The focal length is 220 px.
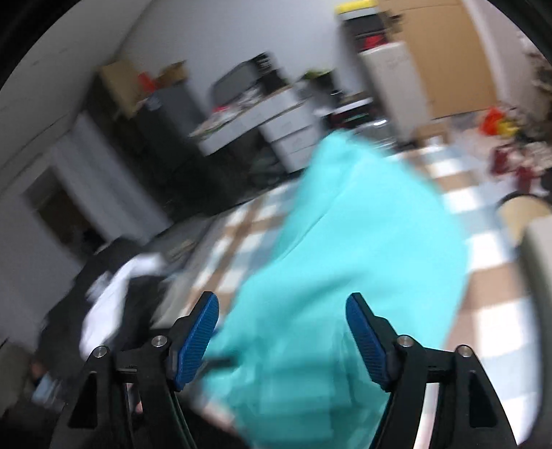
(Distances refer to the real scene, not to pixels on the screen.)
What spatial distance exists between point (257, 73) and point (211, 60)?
681mm

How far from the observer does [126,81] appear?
1.639 metres

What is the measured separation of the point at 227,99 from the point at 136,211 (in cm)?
203.9

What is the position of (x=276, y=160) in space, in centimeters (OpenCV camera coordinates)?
(0.0, -49.4, 166.9)

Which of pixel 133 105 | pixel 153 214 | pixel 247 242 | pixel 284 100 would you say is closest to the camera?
pixel 247 242

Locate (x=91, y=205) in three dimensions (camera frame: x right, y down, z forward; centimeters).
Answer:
(-262.7, -31.1, 236.0)

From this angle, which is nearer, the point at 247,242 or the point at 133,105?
the point at 247,242

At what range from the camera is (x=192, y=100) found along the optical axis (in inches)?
68.66

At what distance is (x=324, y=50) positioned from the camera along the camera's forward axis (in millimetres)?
1264

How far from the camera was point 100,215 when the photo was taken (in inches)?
97.04

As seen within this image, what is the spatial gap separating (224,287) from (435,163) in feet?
1.795

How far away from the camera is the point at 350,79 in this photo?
136.6 cm

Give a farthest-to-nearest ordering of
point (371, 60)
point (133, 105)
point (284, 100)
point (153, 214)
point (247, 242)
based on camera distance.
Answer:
point (153, 214)
point (133, 105)
point (284, 100)
point (371, 60)
point (247, 242)

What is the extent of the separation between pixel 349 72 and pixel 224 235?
1531mm

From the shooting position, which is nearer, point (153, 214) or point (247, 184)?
point (247, 184)

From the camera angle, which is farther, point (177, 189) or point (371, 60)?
point (177, 189)

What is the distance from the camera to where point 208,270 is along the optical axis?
0.538 m

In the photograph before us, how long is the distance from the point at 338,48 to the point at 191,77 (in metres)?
1.316

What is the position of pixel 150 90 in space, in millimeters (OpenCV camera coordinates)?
(-1212, -1314, 1626)

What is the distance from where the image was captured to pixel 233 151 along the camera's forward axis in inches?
76.28

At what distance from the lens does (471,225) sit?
244 mm

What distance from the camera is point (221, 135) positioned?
1540 mm

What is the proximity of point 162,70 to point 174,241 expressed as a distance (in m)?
1.836
